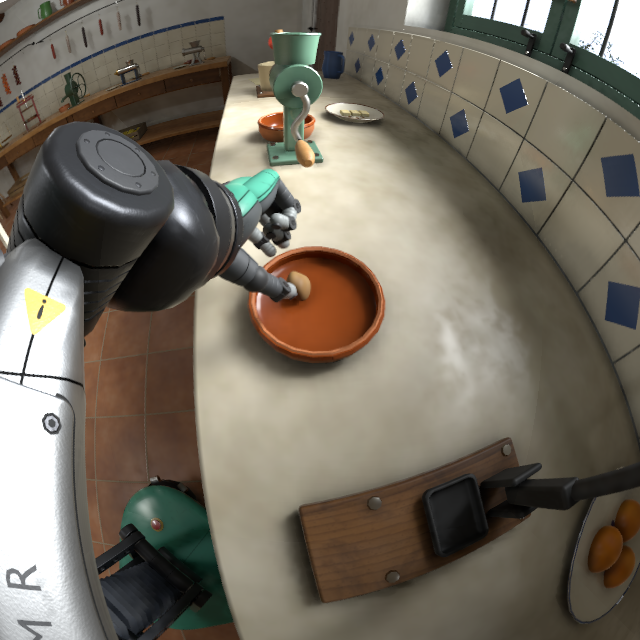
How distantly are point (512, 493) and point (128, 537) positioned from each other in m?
0.74

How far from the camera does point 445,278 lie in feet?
1.21

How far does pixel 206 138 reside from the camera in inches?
95.51

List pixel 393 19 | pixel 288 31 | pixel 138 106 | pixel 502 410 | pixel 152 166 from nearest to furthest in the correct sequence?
pixel 152 166
pixel 502 410
pixel 393 19
pixel 288 31
pixel 138 106

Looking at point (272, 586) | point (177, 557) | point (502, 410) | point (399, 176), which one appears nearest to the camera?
point (272, 586)

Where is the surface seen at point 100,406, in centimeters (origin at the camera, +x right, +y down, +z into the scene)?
(-103.8, 40.9, 101.5)

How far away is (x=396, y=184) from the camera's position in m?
0.49

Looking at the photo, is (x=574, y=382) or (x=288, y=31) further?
(x=288, y=31)

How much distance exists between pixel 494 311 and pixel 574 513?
1.021 feet

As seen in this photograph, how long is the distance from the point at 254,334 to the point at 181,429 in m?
0.97

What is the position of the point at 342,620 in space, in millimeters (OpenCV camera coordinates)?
(21, 279, 155)

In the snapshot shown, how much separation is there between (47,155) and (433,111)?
0.97m

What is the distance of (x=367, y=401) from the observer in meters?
0.28

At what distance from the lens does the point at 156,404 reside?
1060 millimetres

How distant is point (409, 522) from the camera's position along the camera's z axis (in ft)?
0.65

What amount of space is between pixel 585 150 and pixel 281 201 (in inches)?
21.20

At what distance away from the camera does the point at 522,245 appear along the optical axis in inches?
17.09

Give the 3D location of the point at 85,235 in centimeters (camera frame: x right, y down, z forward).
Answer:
(-5.7, -2.0, 5.0)

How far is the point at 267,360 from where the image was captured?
11.56 inches

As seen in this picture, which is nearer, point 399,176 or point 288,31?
point 399,176

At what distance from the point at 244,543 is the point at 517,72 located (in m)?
0.89

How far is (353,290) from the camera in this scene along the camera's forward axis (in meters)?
0.34

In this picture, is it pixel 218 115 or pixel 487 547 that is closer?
pixel 487 547
